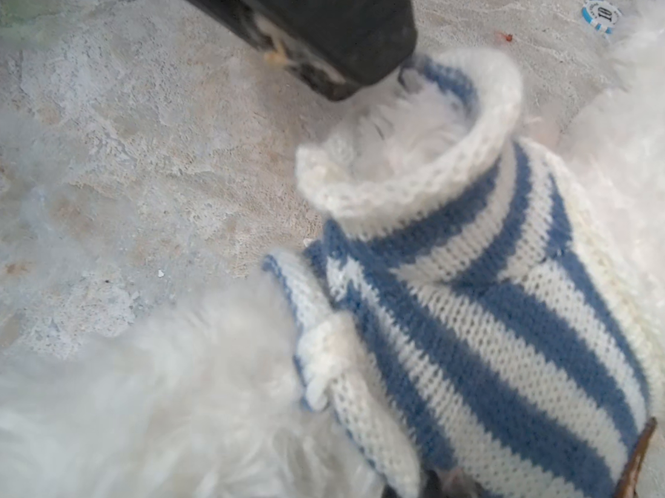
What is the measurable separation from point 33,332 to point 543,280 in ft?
0.625

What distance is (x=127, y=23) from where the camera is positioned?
10.65 inches

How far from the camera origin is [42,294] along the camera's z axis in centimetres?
19.0

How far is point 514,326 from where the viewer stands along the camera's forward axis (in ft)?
0.268

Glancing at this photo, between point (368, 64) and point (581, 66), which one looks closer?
point (368, 64)

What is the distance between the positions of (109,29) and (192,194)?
4.84 inches

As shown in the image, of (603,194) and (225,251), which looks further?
(225,251)

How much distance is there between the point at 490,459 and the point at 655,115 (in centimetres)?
9.5

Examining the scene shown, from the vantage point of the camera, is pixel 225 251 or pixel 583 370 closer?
pixel 583 370

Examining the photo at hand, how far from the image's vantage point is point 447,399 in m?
0.080

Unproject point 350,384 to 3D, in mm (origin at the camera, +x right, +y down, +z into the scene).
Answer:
(4, 24, 78)

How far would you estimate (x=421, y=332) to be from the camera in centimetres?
8.2

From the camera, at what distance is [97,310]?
0.187 meters

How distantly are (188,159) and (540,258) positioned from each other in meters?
0.188

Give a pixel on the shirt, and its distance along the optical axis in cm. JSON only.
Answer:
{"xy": [503, 324], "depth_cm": 8.2}

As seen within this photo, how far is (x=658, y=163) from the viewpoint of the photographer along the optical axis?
93mm

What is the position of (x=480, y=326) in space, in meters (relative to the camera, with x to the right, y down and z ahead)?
(0.031, 0.016, 0.082)

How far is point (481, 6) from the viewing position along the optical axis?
310 millimetres
